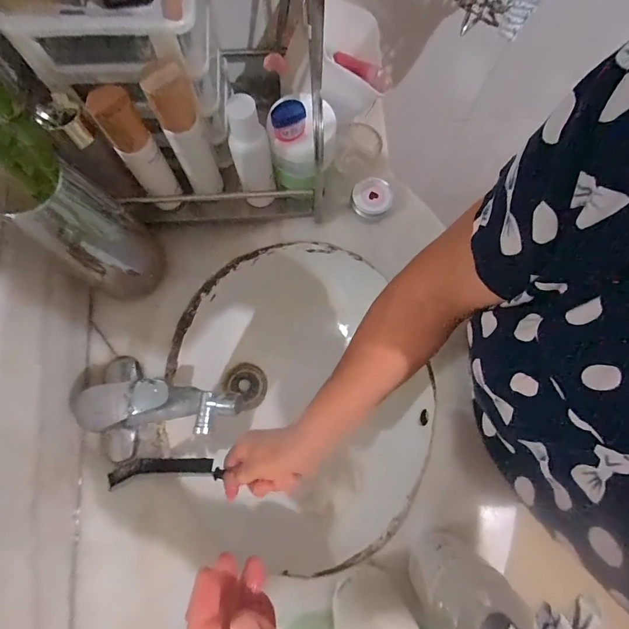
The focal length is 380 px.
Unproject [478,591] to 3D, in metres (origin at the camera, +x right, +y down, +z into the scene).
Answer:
(0.145, 0.246, 0.341)

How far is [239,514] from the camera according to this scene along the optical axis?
0.506 meters

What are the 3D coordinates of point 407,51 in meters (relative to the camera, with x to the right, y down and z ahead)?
(0.126, -0.357, 0.521)

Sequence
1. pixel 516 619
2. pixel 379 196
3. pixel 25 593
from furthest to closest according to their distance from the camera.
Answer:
pixel 379 196, pixel 25 593, pixel 516 619

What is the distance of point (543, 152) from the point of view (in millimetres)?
217

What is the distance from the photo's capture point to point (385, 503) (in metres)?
0.538

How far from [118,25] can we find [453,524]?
604 mm

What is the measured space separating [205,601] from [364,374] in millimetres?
228

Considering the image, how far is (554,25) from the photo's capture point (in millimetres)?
460

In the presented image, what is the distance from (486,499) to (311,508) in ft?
0.742

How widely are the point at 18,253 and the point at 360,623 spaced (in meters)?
0.482

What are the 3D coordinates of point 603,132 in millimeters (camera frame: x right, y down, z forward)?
(139, -87, 185)

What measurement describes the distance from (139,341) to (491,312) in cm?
41.2

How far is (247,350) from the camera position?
25.74 inches

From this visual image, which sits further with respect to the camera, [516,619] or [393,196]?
[393,196]

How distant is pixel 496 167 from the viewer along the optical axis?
714 mm

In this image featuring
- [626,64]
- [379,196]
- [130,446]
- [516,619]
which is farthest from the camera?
[379,196]

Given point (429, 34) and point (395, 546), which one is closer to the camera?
point (395, 546)

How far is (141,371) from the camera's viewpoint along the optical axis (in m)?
0.486

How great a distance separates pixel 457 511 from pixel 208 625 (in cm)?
34.7

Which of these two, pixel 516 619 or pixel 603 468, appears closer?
pixel 603 468

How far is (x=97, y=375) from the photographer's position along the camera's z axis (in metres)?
0.481

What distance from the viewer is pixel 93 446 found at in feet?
1.535
